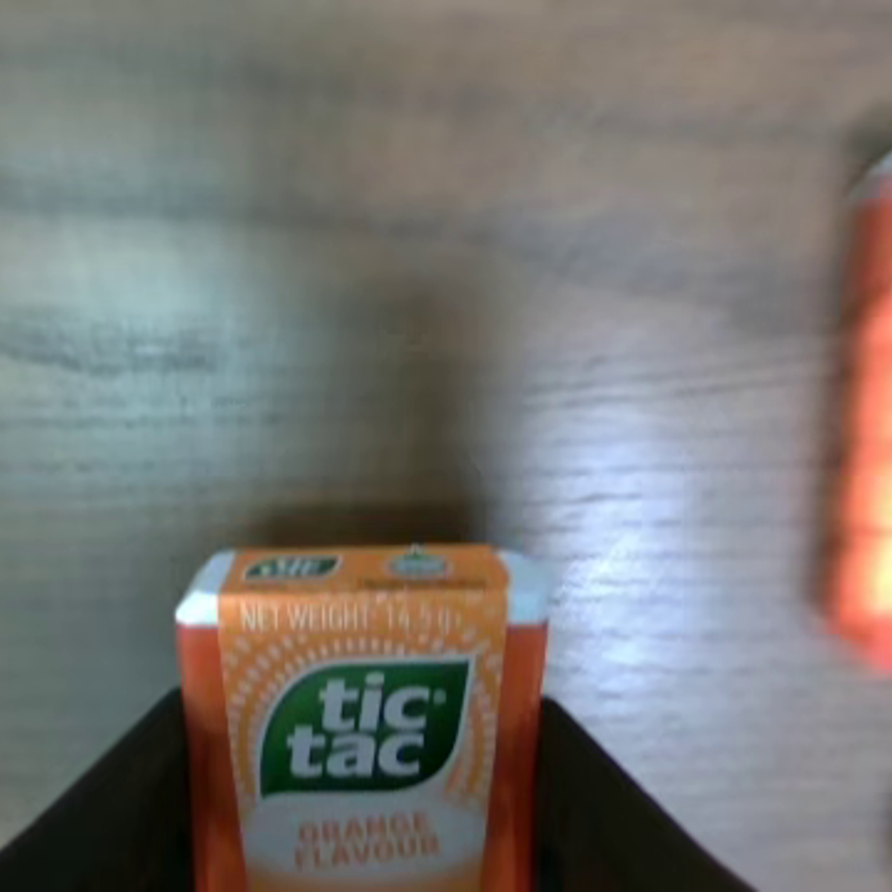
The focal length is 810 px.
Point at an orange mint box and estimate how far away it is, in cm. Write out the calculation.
Position in the image: (360, 647)
Opposite edges: (187, 718), (536, 718)
Span in pixels = 536 − 187 = 349 px
True span ≈ 3.4 cm
Distance from the camera = focal length × true span ÷ span in pixels = 810 × 3.4 ÷ 349 = 7.9 cm
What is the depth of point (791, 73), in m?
0.10
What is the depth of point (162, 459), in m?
0.11
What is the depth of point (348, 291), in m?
0.10
